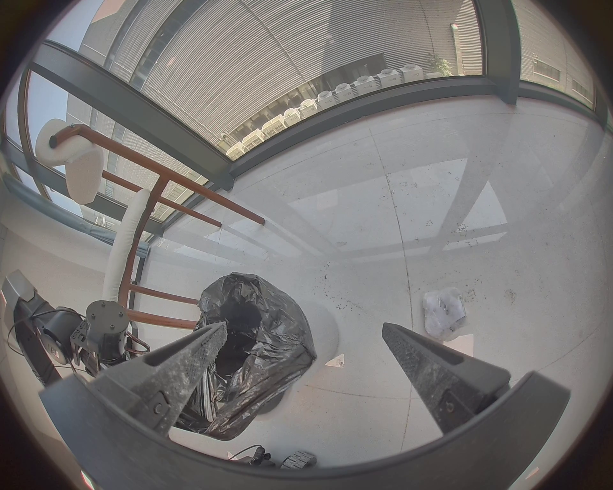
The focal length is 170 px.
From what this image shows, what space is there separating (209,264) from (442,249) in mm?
948

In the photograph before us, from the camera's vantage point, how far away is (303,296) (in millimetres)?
468

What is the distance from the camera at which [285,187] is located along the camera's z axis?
657 mm

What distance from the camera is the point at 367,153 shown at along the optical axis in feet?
1.662

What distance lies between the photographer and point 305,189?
596 millimetres

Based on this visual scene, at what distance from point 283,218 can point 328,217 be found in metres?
0.182

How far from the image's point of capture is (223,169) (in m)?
0.856

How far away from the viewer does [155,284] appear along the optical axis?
49.99 inches

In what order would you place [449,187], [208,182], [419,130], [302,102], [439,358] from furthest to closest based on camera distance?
[208,182], [302,102], [419,130], [449,187], [439,358]

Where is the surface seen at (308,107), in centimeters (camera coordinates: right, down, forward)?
(1.6, -60.8, 59.4)

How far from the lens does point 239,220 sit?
0.757 m

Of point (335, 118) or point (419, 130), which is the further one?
point (335, 118)

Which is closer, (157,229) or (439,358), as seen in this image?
(439,358)

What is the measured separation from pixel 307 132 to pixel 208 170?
0.556 metres

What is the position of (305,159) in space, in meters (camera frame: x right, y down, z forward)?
(0.000, -0.370, 0.656)

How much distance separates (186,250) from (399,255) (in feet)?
4.061

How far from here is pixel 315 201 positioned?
555 mm

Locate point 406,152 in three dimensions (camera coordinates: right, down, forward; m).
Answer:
(0.323, -0.298, 0.432)

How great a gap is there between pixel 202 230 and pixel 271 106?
81.4 centimetres

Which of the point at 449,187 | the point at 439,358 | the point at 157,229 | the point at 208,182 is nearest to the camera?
the point at 439,358

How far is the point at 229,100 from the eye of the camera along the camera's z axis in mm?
538

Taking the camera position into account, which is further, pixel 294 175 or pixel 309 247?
pixel 294 175

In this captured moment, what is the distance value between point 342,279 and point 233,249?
20.35 inches
